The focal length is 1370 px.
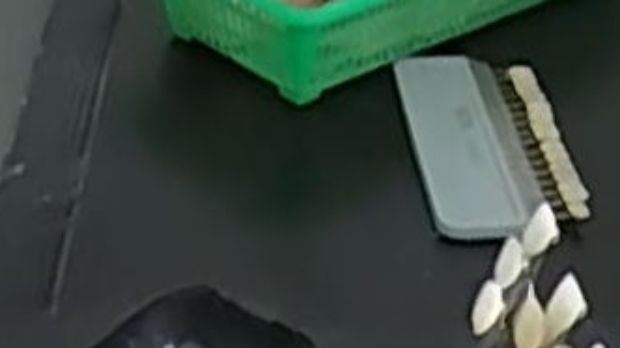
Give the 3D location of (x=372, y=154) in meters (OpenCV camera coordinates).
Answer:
(0.028, -0.009, 0.602)

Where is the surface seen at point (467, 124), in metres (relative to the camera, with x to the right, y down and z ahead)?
(0.072, -0.023, 0.624)

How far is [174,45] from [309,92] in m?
0.090

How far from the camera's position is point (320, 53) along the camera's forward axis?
61.7 cm

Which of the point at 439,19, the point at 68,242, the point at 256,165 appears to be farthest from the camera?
the point at 439,19

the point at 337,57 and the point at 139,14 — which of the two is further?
the point at 139,14

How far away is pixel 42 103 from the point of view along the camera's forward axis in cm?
62.9

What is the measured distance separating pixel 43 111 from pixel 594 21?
31.0 cm

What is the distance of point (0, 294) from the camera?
1.641 feet

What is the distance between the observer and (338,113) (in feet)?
2.104

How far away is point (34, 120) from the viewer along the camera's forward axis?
23.86 inches

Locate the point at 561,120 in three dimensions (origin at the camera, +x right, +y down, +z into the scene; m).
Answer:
(0.117, -0.025, 0.627)

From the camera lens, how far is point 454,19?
0.688 meters

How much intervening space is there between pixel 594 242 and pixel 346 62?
150mm

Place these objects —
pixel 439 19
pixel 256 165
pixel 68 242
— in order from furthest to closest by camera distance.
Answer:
pixel 439 19 > pixel 256 165 > pixel 68 242

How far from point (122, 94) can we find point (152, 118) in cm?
1.8

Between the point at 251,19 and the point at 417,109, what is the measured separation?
90mm

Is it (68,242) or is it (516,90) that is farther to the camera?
(516,90)

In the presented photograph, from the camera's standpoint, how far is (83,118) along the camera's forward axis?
62.5cm

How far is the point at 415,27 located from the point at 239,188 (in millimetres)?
134

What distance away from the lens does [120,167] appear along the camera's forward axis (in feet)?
2.000

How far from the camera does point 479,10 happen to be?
70.0 centimetres

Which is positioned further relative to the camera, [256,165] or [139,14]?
[139,14]
